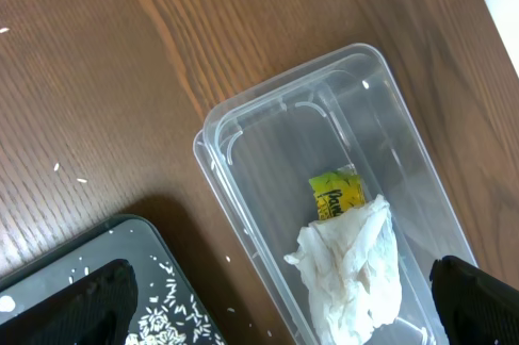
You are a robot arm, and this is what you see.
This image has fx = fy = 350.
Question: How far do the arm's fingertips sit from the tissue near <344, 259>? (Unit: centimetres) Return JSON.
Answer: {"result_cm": 21.7}

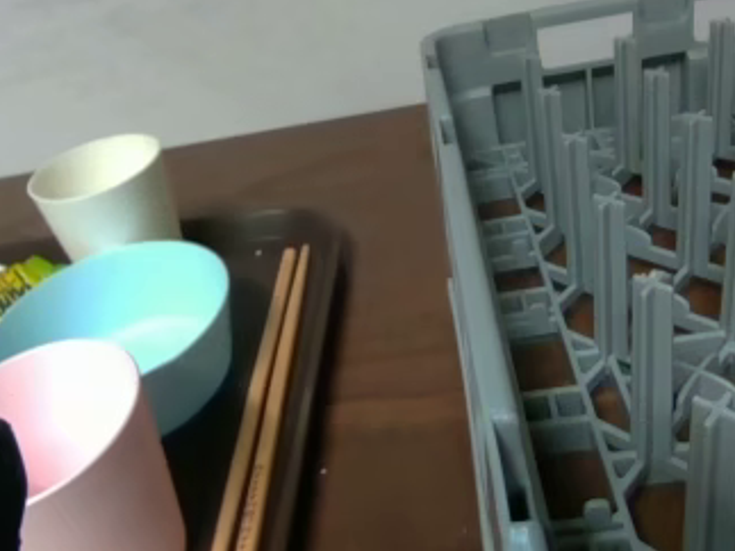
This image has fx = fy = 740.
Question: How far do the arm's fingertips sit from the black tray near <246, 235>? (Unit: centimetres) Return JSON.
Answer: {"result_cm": 39.3}

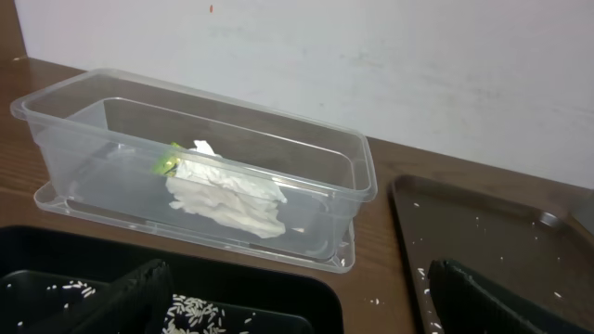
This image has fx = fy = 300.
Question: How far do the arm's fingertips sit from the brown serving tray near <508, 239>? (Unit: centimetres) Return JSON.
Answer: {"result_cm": 44.7}

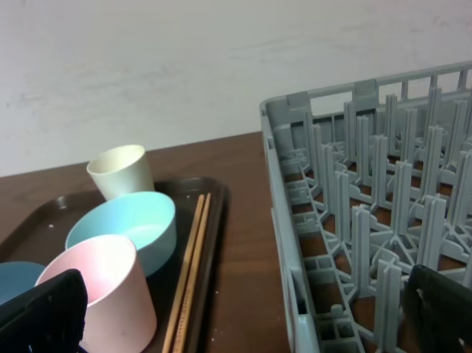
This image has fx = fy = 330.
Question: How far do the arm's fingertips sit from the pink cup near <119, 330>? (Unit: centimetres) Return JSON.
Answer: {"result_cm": 17.5}

